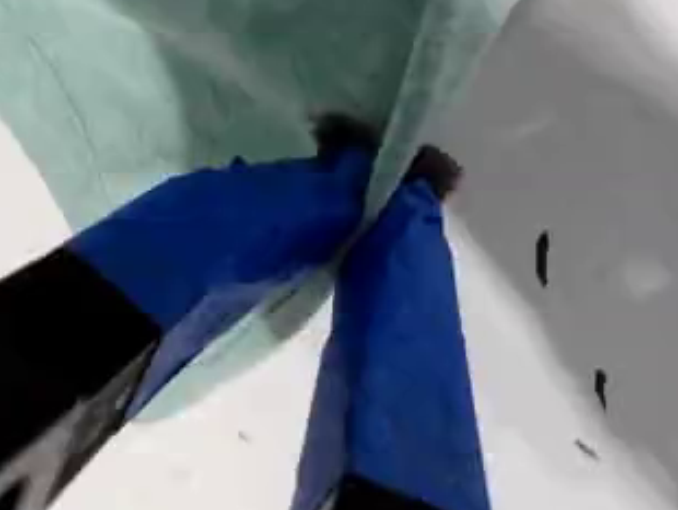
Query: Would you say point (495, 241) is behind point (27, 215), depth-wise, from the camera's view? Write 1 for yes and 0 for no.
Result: 0
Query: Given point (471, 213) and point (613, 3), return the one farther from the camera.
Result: point (471, 213)
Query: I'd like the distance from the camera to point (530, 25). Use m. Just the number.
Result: 0.146
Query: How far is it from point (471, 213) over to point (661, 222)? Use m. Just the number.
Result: 0.029
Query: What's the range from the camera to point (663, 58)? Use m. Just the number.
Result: 0.141
